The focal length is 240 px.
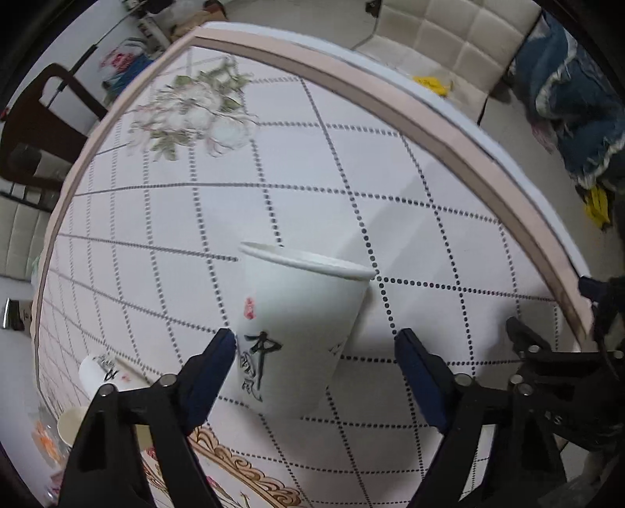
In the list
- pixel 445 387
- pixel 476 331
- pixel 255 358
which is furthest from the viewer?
pixel 476 331

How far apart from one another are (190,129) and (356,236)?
18.4 cm

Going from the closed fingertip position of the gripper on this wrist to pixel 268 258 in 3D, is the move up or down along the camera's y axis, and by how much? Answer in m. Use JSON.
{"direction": "up", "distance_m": 0.037}

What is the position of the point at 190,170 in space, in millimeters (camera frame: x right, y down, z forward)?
(-107, -81, 175)

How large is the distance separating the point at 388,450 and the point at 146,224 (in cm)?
28.9

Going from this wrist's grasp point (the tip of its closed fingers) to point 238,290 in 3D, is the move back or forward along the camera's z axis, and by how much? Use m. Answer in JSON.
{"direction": "forward", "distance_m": 0.035}

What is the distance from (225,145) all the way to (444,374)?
0.696 feet

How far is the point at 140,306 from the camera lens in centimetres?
17.3

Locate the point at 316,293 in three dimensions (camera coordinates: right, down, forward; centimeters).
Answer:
(0.1, 1.1, 9.5)

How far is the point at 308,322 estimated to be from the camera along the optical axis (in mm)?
98

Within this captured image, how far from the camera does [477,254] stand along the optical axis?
15.1 centimetres

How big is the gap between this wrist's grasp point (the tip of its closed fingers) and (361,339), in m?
0.044

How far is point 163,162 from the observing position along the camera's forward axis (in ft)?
0.588

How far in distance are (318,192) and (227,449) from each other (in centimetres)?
23.3

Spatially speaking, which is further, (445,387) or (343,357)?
(343,357)

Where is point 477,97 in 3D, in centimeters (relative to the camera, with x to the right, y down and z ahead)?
(46.1, -47.3, 43.0)

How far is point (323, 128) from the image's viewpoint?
0.547ft

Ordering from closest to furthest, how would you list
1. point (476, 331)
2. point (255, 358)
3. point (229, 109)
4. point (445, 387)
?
point (445, 387), point (255, 358), point (476, 331), point (229, 109)

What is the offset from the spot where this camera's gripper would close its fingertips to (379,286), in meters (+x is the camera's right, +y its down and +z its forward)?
(0.044, -0.020, 0.026)

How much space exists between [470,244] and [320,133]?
0.466ft

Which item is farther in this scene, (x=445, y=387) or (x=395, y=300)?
(x=395, y=300)

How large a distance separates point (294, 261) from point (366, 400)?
12.6 cm

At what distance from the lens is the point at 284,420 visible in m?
0.157

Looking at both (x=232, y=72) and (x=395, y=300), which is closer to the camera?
(x=395, y=300)

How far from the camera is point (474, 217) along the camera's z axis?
15.2 centimetres

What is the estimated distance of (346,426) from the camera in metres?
0.153

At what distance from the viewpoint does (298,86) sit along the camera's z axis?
0.171 metres
